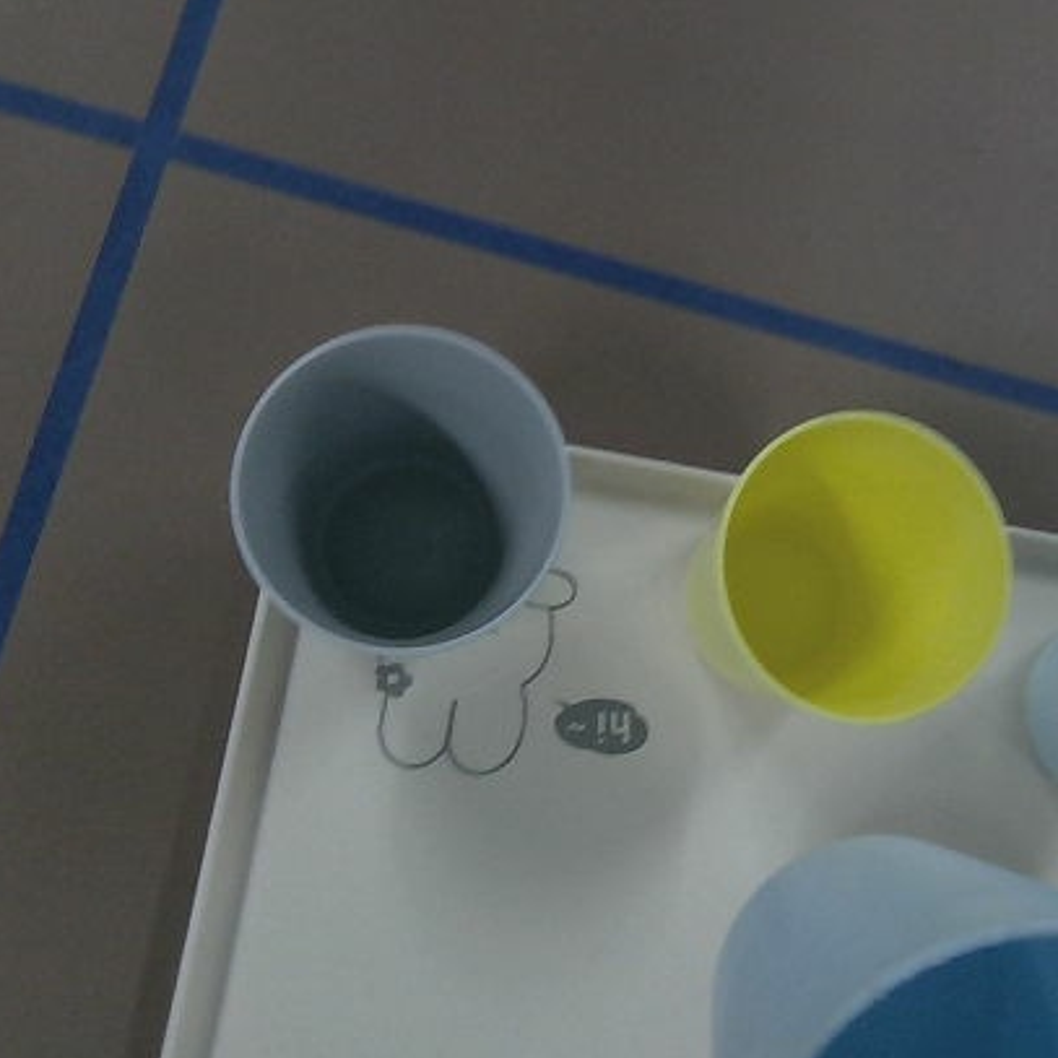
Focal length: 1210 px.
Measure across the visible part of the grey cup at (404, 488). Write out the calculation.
Actual span ≈ 7.7 cm
Endpoints: (241, 434), (557, 539)
Span in pixels = √((557 - 241)² + (539 - 434)²) = 333 px
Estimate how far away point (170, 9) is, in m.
0.376
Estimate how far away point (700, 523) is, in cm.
37.9
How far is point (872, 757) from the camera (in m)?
0.376
